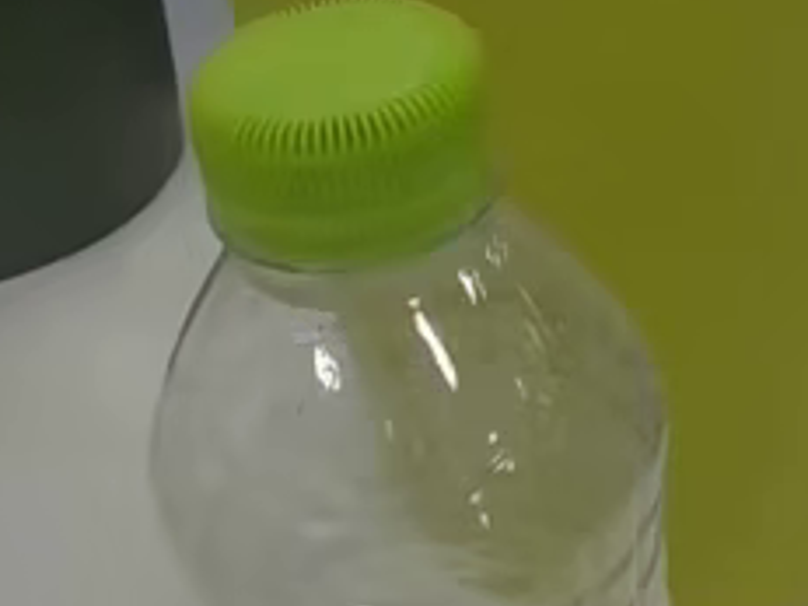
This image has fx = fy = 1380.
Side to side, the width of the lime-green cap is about 2.8 cm.
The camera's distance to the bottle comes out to 14.8 cm.
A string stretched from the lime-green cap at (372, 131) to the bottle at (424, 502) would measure 4.0 cm.
